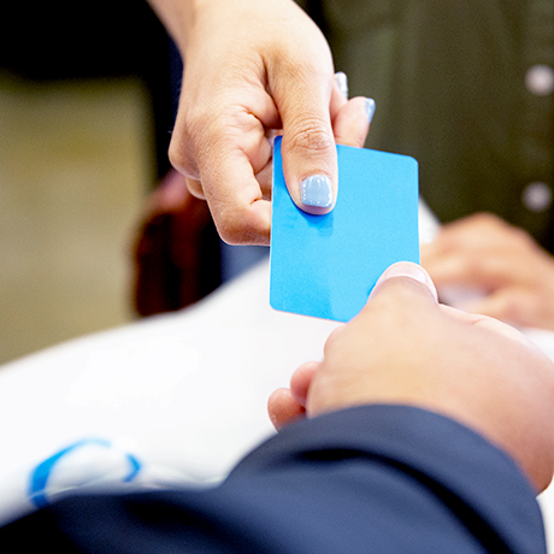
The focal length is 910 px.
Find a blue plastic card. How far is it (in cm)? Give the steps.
Position in the image: (345, 234)
Edges: (282, 308), (407, 157)
Apparent size = √((407 - 282)² + (308 - 157)²) = 196 px
Real size ≈ 7.2 cm
Distance = focal length × real size / apparent size = 910 × 7.2 / 196 = 33.4 cm
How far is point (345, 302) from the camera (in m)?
0.324
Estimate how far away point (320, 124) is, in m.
0.346
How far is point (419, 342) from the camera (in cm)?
28.3
